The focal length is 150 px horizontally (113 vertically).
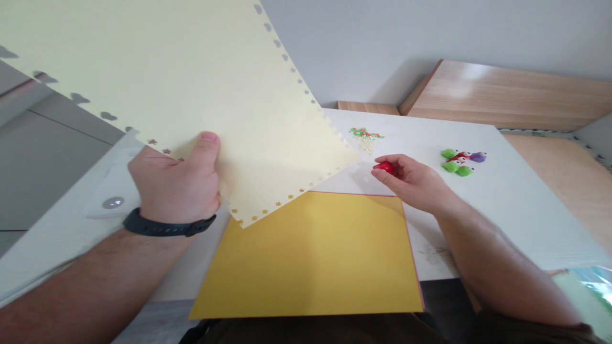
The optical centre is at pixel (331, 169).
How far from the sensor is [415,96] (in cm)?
80.0

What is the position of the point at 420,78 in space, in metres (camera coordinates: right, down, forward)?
(0.474, -0.645, 0.795)

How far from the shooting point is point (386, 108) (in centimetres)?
95.0

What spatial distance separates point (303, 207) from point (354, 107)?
0.884m

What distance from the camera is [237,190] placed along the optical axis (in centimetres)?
18.4

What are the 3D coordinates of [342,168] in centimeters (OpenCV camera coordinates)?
(1.7, -0.2, 24.0)

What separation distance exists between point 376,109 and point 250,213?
1.008 metres

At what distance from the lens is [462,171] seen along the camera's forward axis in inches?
14.02

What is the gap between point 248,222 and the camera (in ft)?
0.590

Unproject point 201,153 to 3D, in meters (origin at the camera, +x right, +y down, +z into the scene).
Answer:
(-0.141, -0.023, 0.161)

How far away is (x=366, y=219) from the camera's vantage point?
0.876 feet

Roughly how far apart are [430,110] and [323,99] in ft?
2.086

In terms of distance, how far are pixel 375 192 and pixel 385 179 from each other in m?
0.088

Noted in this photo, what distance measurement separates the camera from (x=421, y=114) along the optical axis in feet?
2.877

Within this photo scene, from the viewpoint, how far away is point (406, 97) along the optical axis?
2.955 ft

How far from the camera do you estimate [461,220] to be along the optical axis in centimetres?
18.8
